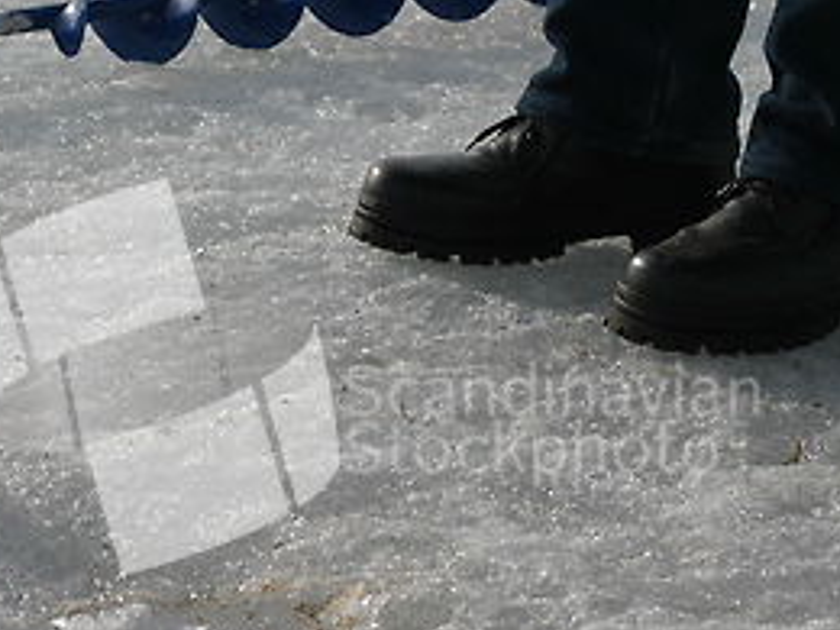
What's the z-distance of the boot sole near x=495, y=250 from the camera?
1.81 m or so.

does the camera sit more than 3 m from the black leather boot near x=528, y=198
No.

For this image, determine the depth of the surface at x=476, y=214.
Looks like 1.79 m.

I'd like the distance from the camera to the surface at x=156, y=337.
The camera is 1.68 m from the surface at x=156, y=337.

